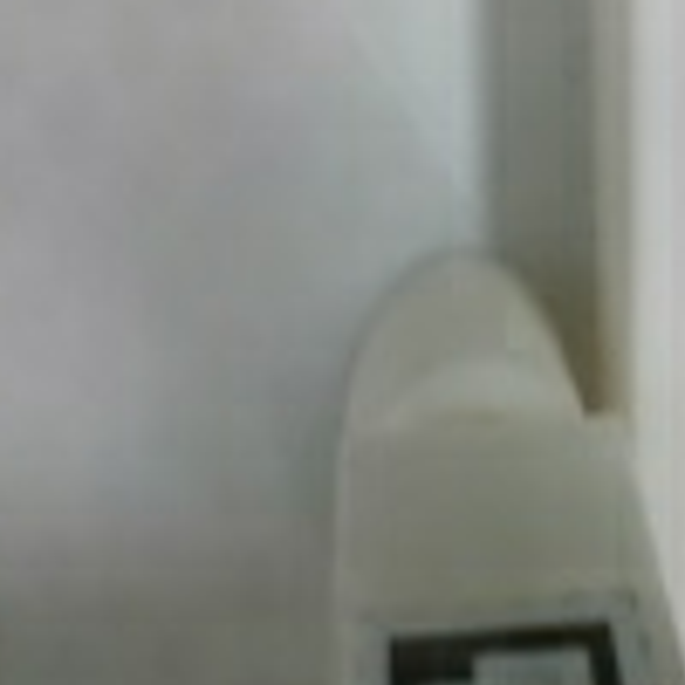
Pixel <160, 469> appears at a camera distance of 6 inches.
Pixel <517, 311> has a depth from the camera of 5 inches.
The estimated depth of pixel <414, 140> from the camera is 6 inches.
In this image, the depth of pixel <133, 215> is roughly 6 inches.
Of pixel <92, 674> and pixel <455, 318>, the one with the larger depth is pixel <92, 674>.
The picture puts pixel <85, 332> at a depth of 6 inches.
